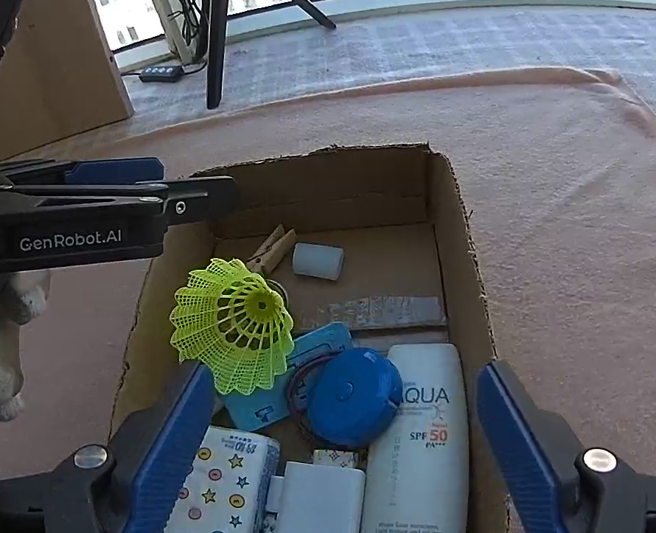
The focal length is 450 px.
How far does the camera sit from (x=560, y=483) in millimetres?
67

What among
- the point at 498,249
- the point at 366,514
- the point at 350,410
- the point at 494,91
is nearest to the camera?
the point at 366,514

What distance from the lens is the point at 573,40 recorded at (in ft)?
1.402

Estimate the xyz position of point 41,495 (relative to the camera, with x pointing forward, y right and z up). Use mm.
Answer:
(65, -53, -43)

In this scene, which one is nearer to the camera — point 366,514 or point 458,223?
point 366,514

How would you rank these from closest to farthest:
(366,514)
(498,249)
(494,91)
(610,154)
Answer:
(366,514) < (498,249) < (610,154) < (494,91)

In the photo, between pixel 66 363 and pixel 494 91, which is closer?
pixel 66 363

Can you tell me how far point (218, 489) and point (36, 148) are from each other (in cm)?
51.6

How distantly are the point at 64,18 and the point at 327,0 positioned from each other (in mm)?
333

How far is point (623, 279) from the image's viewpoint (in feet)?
0.819

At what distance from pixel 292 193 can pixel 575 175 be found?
0.212m

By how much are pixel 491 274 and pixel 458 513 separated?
0.499 ft

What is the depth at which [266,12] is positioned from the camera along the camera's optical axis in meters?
0.537

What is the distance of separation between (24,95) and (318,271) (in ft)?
1.488

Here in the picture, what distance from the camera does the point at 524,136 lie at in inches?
13.32

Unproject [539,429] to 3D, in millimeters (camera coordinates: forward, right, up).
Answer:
(82, 43, -34)

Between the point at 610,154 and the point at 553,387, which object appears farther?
the point at 610,154

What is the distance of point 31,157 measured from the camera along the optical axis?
1.587ft

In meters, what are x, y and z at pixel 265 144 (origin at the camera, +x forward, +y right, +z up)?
(0.387, -0.055, 0.107)

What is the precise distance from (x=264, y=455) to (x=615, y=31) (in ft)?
1.961

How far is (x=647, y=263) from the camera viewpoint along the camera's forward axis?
25.1 centimetres

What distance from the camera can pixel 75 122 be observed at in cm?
47.3

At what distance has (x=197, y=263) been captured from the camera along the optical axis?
11.35 inches
